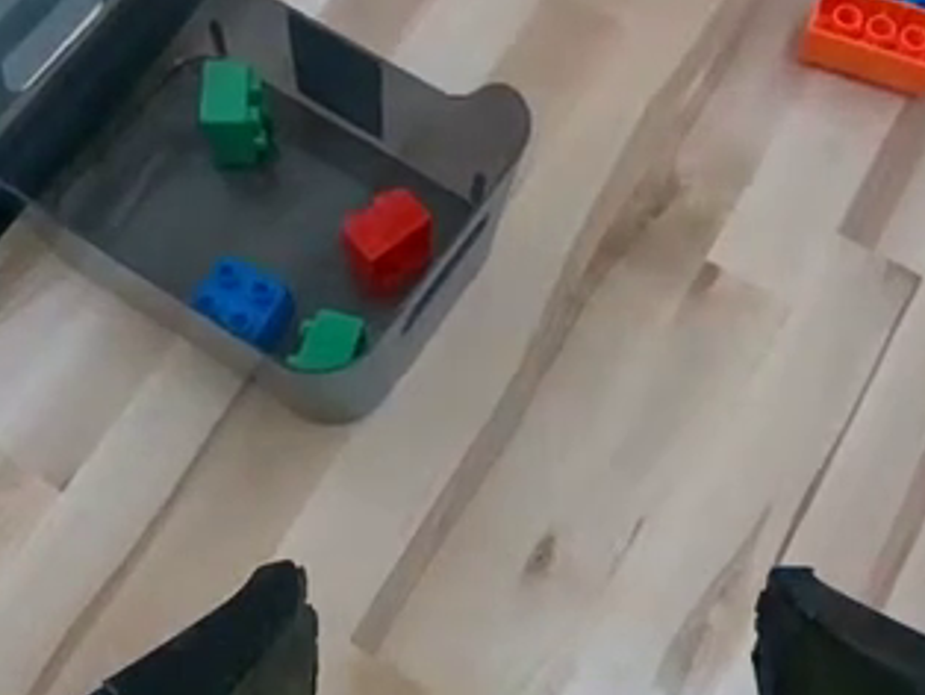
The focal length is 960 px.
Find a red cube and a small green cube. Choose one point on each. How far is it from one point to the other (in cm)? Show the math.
Red cube: pixel (390, 228), depth ≈ 38.9 cm
Small green cube: pixel (231, 107), depth ≈ 40.3 cm
Gap in the image plane ≈ 8.8 cm
Depth gap = 40.3 - 38.9 = 1.4 cm
Straight-line distance = sqrt(gap in the image plane^2 + depth gap^2) = sqrt(8.8^2 + 1.4^2) = 8.9 cm
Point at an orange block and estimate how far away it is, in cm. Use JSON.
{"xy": [879, 39], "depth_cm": 43.6}
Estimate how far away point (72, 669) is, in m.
0.368
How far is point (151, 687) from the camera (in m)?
0.074
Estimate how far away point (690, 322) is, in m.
0.416
